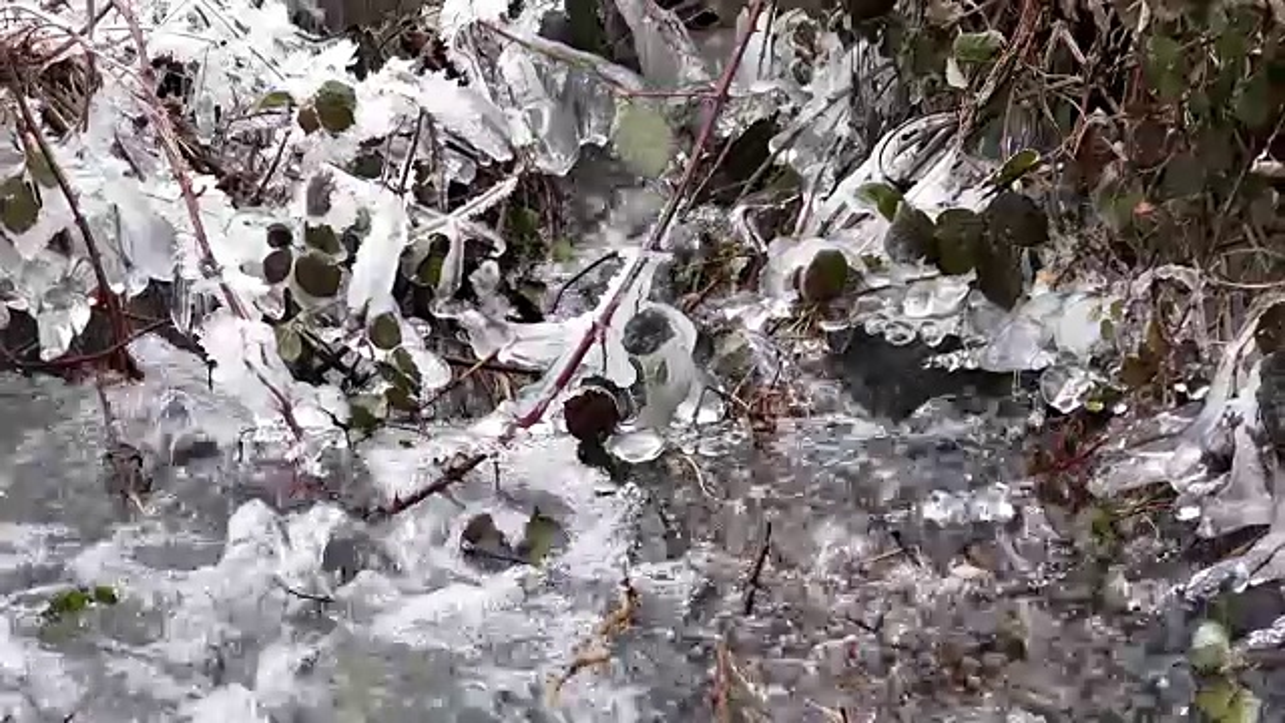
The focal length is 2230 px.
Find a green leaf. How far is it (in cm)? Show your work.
Pixel: (643, 137)
Edge pixels: (629, 99), (657, 177)
Size in pixels = sqrt((657 - 629)**2 + (177 - 99)**2) = 83 px
Actual size ~ 6.4 cm
Depth = focal length * actual size / size in pixels = 2230 * 6.4 / 83 = 172.0 cm
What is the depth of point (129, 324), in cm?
186.7
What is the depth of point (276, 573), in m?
1.711
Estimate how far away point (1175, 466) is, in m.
1.713
